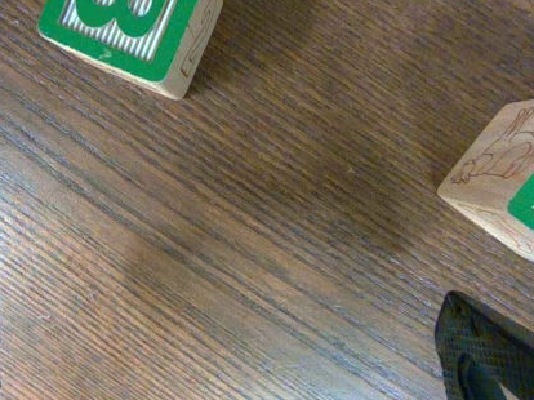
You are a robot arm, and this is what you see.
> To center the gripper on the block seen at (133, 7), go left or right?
left
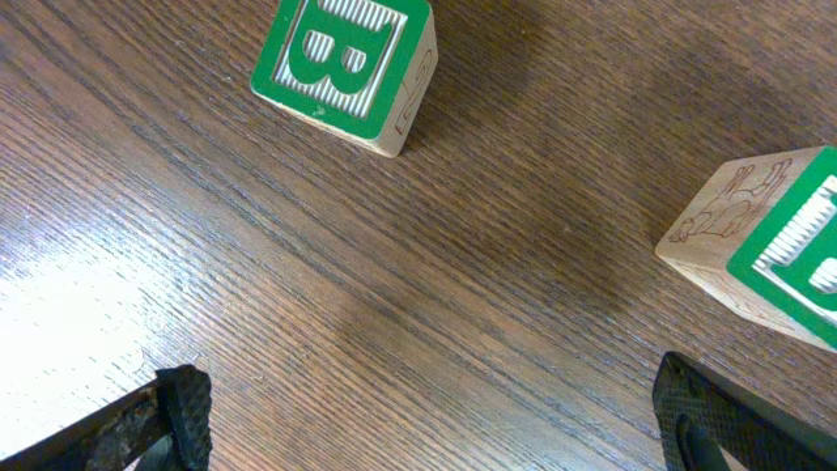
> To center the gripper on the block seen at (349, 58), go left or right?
left
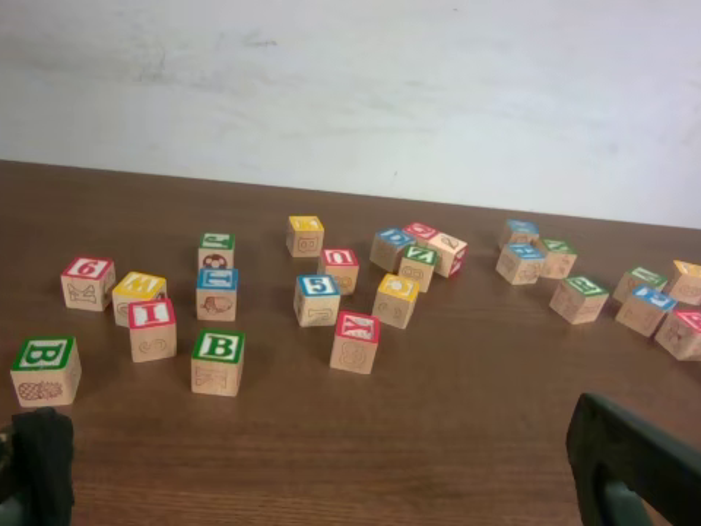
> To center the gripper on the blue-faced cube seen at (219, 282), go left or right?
left
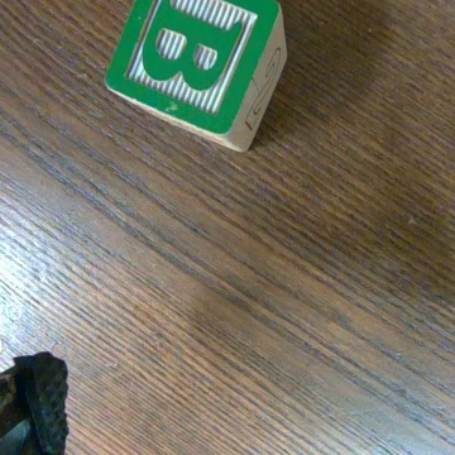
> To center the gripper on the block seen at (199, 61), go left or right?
left
